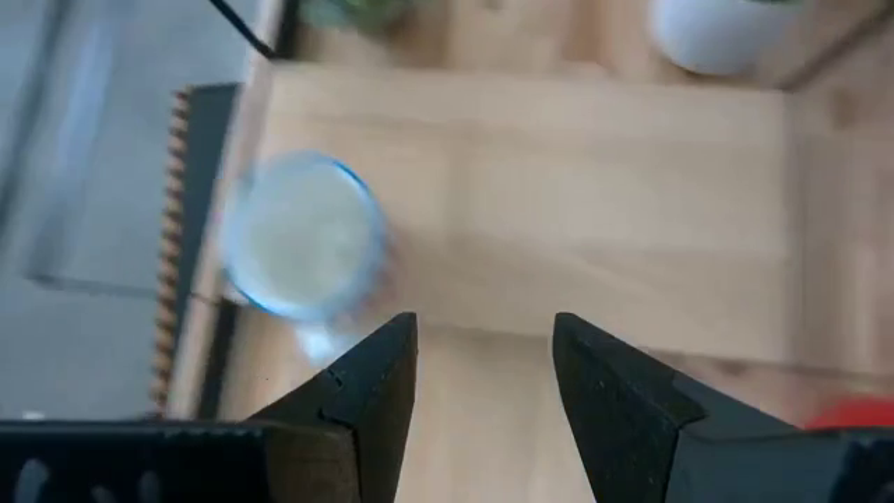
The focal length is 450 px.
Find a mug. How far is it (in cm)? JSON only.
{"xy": [303, 252], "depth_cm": 23.1}
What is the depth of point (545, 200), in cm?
32.8
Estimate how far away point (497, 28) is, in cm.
40.6
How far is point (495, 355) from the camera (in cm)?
35.8
